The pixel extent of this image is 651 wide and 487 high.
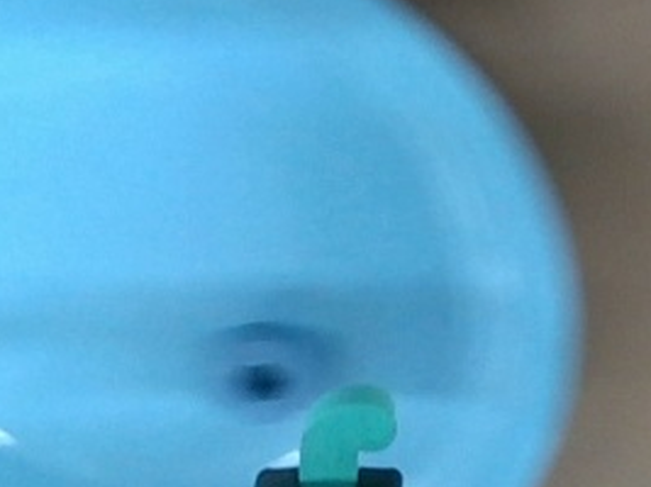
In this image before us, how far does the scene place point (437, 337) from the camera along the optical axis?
0.729 feet

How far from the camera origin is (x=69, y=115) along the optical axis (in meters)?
0.21

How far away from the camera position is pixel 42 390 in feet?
0.78

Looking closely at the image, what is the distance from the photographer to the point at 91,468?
24.8cm

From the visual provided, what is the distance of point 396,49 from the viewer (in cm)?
18.5

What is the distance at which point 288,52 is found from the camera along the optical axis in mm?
194

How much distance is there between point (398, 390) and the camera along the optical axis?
23.1 centimetres

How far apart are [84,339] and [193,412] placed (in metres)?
0.03

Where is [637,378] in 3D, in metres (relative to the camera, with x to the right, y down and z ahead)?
(0.078, 0.034, 0.236)

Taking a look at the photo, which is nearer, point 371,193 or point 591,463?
point 371,193

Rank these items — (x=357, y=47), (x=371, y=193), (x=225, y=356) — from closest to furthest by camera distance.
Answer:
(x=357, y=47) → (x=371, y=193) → (x=225, y=356)

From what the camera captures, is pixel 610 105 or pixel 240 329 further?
pixel 240 329

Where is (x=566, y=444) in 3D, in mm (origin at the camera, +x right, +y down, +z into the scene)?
(63, 52, 246)

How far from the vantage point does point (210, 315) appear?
22.6 cm

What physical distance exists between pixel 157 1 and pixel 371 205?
6.3cm

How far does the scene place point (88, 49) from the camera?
0.20 m

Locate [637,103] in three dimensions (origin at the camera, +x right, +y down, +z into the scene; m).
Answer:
(0.069, -0.031, 0.203)

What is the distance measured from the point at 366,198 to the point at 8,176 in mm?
79

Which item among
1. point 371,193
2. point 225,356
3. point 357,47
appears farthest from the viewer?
point 225,356

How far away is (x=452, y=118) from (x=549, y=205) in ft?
0.13

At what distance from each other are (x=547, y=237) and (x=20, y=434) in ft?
0.46

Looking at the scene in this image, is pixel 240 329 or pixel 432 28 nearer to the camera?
pixel 432 28

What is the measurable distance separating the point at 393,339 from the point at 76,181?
81 mm
